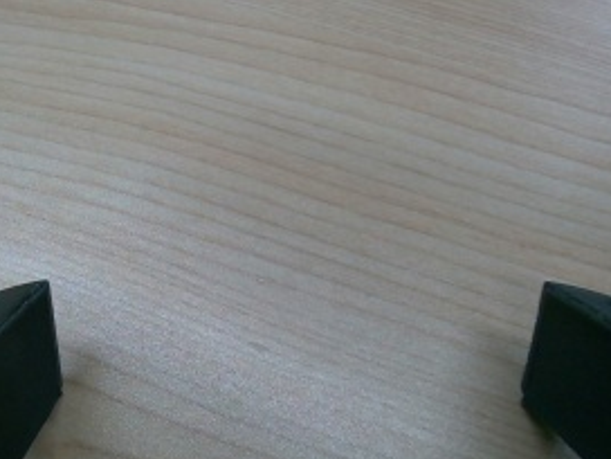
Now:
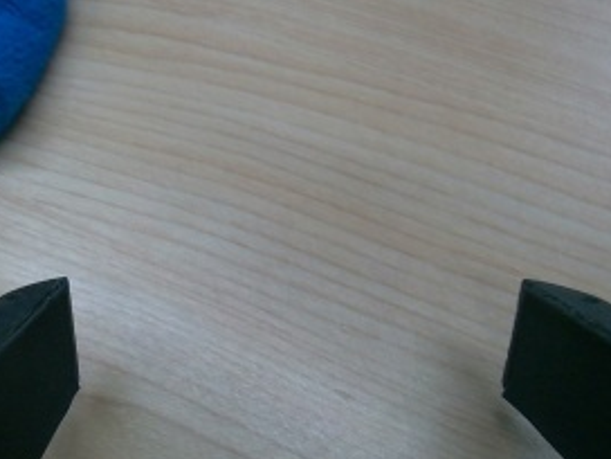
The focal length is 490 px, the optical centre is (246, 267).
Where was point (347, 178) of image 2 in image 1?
[266, 130]
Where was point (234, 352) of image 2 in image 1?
[148, 309]
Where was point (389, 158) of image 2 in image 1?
[310, 108]
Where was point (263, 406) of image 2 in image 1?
[178, 361]
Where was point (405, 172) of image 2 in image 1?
[326, 121]
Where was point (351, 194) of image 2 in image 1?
[271, 146]
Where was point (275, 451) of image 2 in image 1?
[189, 405]
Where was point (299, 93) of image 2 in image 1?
[219, 47]
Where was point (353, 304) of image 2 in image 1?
[271, 255]
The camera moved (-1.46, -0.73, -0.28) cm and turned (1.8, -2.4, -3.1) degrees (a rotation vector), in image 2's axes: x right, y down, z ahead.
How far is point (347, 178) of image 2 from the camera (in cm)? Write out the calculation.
In image 1: (266, 130)
Lens distortion: small
Without the rotation = (266, 130) rotated by (-1.8, 2.4, 3.1) degrees = (293, 148)
Shift in x = 293 - 347 = -54 px
Pixels from centre = 293 - 246 = 47 px
Depth = (focal length * move right - pixels from centre * move ahead) / shift = (490 * (-1.46) - 47 * (-0.28)) / (-54) = (-715.4 - (-13.16)) / (-54) = -702.24 / (-54) = 13.0 cm
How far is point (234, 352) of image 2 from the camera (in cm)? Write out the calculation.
In image 1: (148, 309)
Lens distortion: small
Without the rotation = (148, 309) rotated by (-1.8, 2.4, 3.1) degrees = (166, 319)
Shift in x = 166 - 234 = -68 px
Pixels from centre = 166 - 246 = -80 px
Depth = (focal length * move right - pixels from centre * move ahead) / shift = (490 * (-1.46) - (-80) * (-0.28)) / (-68) = (-715.4 - 22.4) / (-68) = -737.8 / (-68) = 10.8 cm
